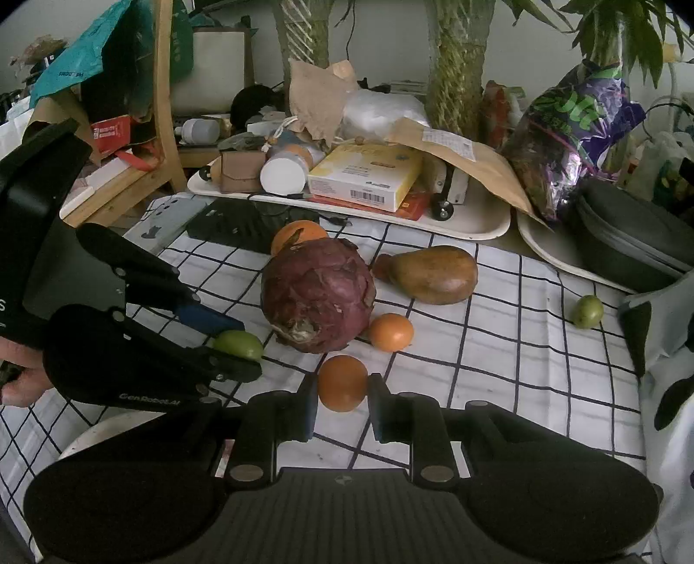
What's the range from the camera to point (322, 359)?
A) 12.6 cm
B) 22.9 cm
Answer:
B)
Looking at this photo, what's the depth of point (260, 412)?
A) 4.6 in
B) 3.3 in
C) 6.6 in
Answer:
B)
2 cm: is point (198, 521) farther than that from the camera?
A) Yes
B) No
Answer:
A)
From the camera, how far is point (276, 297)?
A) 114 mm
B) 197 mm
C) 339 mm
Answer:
B)
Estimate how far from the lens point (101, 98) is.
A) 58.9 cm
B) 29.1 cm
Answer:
A)
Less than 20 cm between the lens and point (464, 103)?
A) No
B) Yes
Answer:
A)
